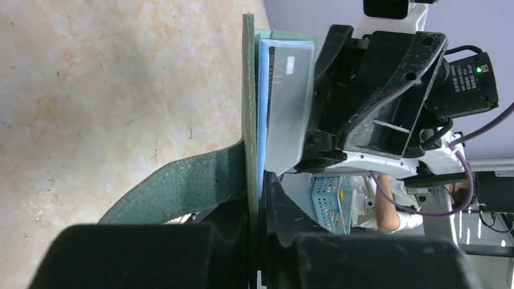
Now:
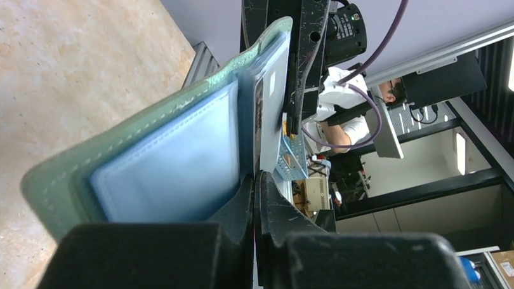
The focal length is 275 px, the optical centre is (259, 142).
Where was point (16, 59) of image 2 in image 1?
[175, 39]
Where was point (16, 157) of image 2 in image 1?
[149, 110]
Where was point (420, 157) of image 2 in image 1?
hidden
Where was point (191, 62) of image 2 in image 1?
hidden
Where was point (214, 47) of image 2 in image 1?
hidden
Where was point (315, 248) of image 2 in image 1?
on the gripper
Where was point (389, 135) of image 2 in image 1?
[446, 230]
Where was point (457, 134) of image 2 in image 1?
out of view
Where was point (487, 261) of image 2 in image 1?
out of view
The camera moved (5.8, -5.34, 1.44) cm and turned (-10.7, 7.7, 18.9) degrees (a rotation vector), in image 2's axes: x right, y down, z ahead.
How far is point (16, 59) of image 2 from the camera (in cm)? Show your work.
Match in image 1: (175, 39)
Lens distortion: small
With the camera's turn undone = (175, 39) rotated by (10.7, -7.7, -18.9) degrees = (80, 13)
Disparity in x = 80 - 16 = 64 px
Pixels from centre = 80 - 259 = -179 px
Depth = (focal length × move right - pixels from centre × move ahead) / disparity = (275 × 5.8 - (-179) × 1.44) / 64 = (1595 - (-257.76)) / 64 = 1852.76 / 64 = 28.9 cm
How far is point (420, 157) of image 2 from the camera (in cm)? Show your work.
Match in image 1: hidden, so can't triangulate
Estimated depth ≈ 462.6 cm
